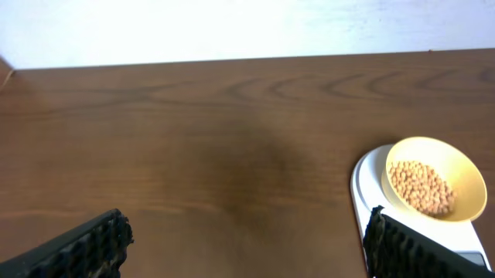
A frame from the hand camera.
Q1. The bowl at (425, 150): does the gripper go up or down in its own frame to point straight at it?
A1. down

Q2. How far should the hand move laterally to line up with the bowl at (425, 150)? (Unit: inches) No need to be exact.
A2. right by 10

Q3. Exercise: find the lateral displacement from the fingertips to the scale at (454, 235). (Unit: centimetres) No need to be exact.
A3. right by 28

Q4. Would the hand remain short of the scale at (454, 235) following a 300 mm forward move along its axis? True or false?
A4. false

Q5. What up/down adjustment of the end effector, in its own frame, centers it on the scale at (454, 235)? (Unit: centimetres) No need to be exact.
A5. down by 19

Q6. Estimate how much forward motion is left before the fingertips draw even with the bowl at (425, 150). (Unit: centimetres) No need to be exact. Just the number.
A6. 24

